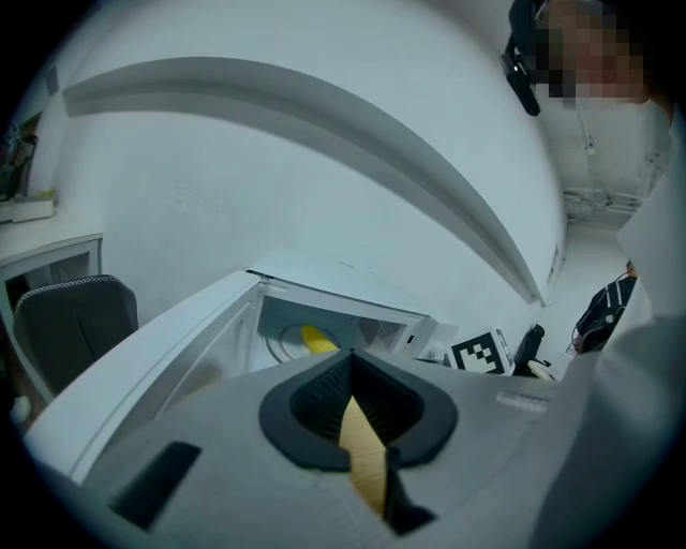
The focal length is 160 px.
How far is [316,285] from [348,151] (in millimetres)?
553

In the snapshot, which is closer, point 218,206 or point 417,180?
point 218,206

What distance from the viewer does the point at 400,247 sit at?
0.68 m

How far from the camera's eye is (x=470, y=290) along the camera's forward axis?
89.7cm

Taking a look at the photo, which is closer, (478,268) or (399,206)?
(399,206)

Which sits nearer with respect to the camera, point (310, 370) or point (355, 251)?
point (310, 370)

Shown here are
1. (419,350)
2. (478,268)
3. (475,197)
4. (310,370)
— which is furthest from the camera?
(478,268)

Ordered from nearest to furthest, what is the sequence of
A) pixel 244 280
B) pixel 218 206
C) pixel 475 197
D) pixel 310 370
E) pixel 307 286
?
pixel 310 370, pixel 244 280, pixel 307 286, pixel 218 206, pixel 475 197

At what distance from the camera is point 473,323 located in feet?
3.33

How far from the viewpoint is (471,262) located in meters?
0.84

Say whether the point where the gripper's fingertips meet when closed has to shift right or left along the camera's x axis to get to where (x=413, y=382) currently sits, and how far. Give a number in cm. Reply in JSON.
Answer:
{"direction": "right", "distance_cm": 2.4}

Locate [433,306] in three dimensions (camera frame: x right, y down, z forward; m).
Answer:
(0.494, 0.183, 0.827)

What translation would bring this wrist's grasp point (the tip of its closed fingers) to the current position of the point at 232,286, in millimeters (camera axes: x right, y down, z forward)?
(-126, -39, 40)

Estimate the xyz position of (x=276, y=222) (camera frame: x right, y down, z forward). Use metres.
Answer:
(-0.239, -0.177, 0.523)

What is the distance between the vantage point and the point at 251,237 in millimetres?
511

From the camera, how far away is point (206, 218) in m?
0.45

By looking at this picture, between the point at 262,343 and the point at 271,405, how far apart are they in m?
0.35

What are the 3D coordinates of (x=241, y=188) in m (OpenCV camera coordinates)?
(-0.352, -0.292, 0.461)

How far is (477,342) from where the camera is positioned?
152 millimetres

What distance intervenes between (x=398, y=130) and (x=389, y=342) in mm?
650

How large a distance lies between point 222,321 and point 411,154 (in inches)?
29.57

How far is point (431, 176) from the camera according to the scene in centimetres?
60.4

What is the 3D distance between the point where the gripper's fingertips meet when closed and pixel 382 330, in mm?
305

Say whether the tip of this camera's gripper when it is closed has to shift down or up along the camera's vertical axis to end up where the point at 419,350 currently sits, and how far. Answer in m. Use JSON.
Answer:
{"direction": "down", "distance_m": 0.115}

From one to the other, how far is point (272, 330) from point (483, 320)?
1.51m

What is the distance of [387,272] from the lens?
0.69m

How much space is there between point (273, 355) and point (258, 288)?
0.21m
